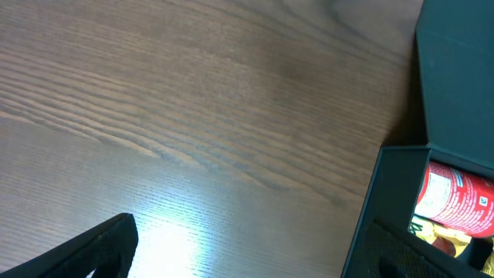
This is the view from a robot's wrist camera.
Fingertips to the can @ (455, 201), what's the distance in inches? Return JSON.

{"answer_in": 10.3}

